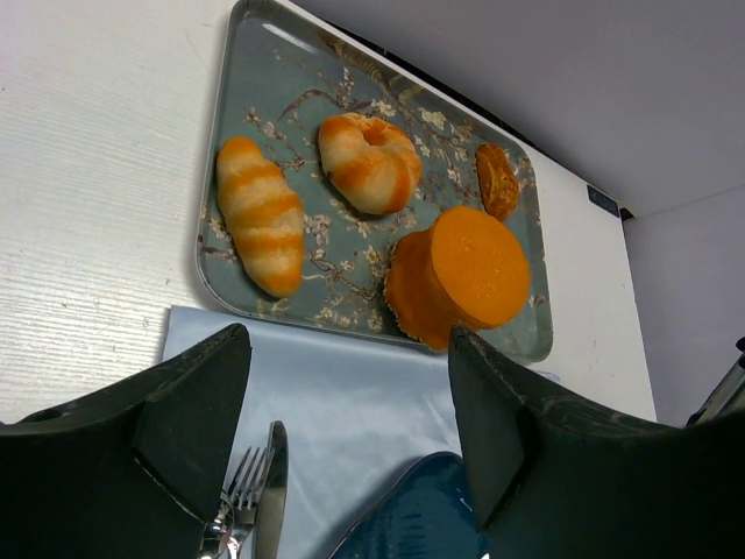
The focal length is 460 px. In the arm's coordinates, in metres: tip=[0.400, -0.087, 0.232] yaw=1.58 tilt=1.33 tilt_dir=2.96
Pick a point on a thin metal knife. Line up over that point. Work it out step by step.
Thin metal knife: pixel (270, 512)
Spot straight below the gripper: (164, 399)
Offset right in the picture: about 0.083 m
Offset up in the picture: about -0.072 m
Picture right, in the arm's axes = (cos(yaw), sin(yaw)) = (cos(1.58), sin(1.58)) = (-0.009, 1.000)
Picture up, in the arm's axes = (-sin(yaw), cos(yaw)) = (-1.000, -0.009)
Move = offset right * picture right + offset up * picture up = 0.083 * (-0.009, 1.000) + (-0.072) * (-1.000, -0.009) = (0.071, 0.084) m
Goal = tip + move = (0.400, -0.087) + (0.071, 0.084) = (0.471, -0.003) m
Length of the move = sqrt(0.071^2 + 0.084^2) = 0.110 m
Lined up before moving (within 0.02 m)? 0.110 >= 0.02, so no
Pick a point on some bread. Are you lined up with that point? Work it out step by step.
Bread: pixel (370, 162)
Spot straight below the gripper: (164, 399)
Offset right in the picture: about 0.126 m
Offset up in the picture: about 0.212 m
Picture right, in the arm's axes = (cos(yaw), sin(yaw)) = (cos(1.58), sin(1.58)) = (-0.009, 1.000)
Picture up, in the arm's axes = (-sin(yaw), cos(yaw)) = (-1.000, -0.009)
Move = offset right * picture right + offset up * picture up = 0.126 * (-0.009, 1.000) + 0.212 * (-1.000, -0.009) = (-0.213, 0.124) m
Goal = tip + move = (0.400, -0.087) + (-0.213, 0.124) = (0.187, 0.037) m
Length of the move = sqrt((-0.213)^2 + 0.124^2) = 0.246 m
Lined up (within 0.02 m)? 0.246 >= 0.02, so no
